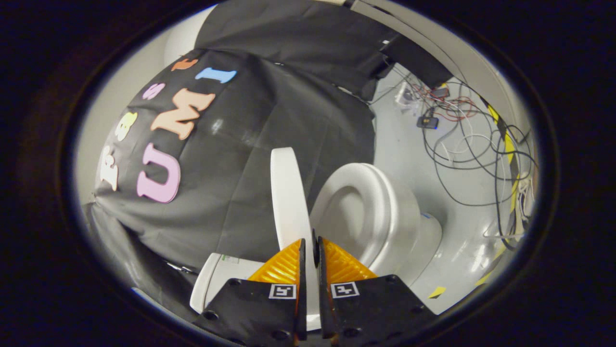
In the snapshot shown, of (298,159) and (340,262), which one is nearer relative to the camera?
(340,262)

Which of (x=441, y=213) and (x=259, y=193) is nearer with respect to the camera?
(x=441, y=213)

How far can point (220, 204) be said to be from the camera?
2.071ft

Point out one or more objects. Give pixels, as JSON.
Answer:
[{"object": "white tank", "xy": [216, 279]}, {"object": "yellow-and-black tape strip", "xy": [507, 144]}, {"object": "white toilet lid", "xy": [288, 193]}]

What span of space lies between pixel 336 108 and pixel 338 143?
0.271m

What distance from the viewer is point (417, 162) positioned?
21.19 inches

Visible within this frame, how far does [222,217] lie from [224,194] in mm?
119

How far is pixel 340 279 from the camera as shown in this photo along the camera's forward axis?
0.077m

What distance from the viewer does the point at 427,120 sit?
474 millimetres

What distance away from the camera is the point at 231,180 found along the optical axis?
2.185 ft

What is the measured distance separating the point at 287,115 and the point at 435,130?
74.3 centimetres

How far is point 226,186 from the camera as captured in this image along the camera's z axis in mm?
654

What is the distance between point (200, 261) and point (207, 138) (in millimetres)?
703

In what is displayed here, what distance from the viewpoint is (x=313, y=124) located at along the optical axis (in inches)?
33.58

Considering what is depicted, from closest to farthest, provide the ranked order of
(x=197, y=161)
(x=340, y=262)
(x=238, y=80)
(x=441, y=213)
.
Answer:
(x=340, y=262), (x=441, y=213), (x=197, y=161), (x=238, y=80)

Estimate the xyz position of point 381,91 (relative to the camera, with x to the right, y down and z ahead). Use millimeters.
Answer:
(501, -724, 873)

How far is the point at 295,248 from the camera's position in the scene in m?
0.118

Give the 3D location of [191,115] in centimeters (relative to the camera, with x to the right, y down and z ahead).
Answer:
(-63.3, -38.6, 58.0)
